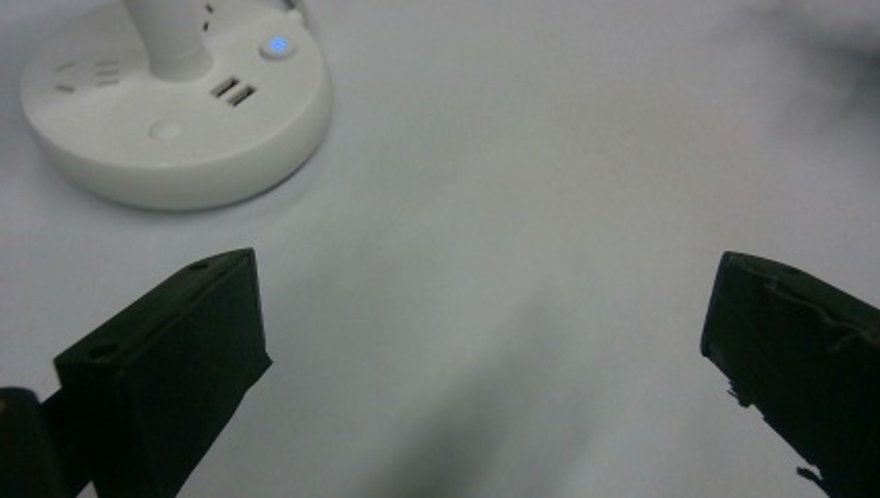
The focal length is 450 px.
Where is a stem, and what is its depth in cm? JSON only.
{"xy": [171, 36], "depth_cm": 16.9}
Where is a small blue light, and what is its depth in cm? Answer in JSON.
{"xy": [277, 44], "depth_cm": 20.3}
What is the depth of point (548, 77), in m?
0.27
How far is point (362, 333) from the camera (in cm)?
16.7
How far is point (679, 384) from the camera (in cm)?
17.2
